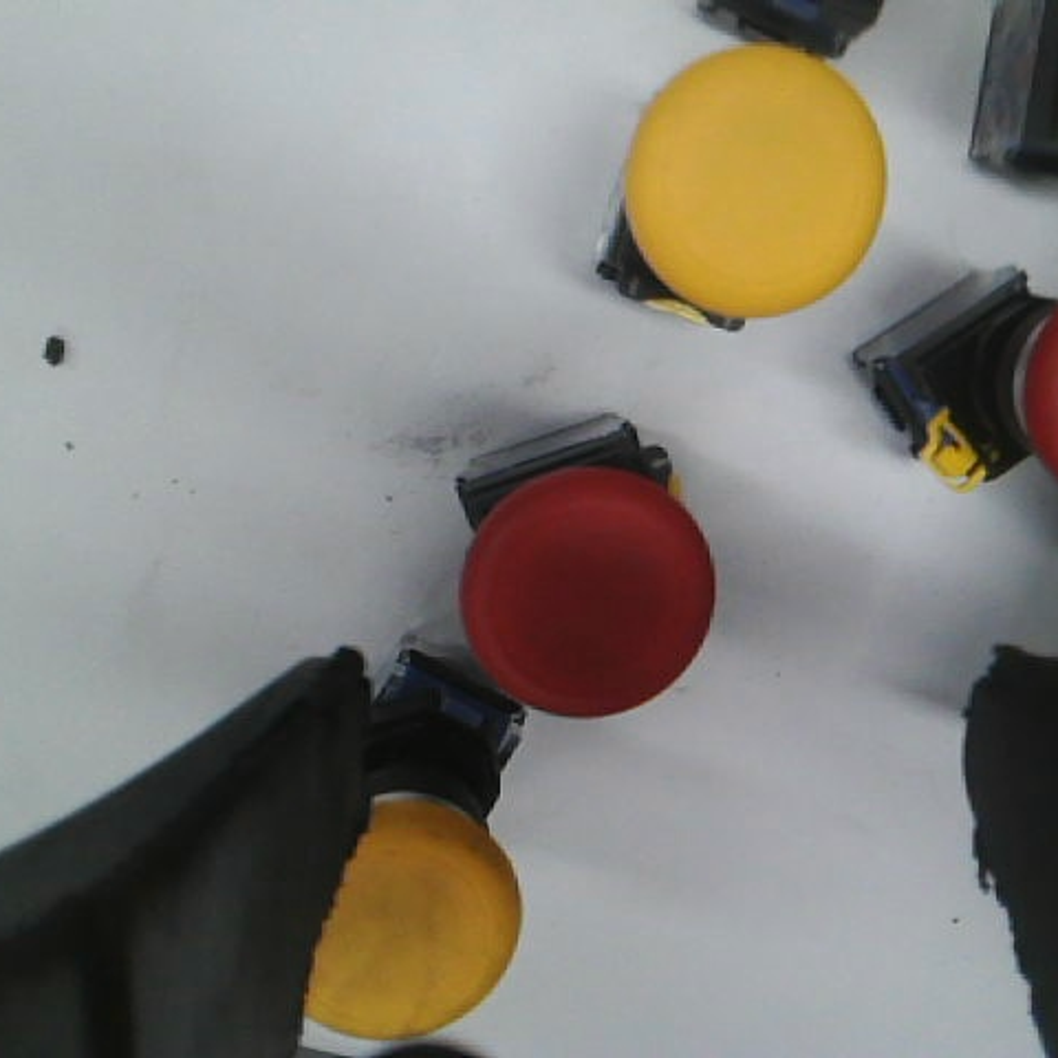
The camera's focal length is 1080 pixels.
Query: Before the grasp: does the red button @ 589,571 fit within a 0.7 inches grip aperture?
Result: no
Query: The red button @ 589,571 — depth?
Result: about 6.3 inches
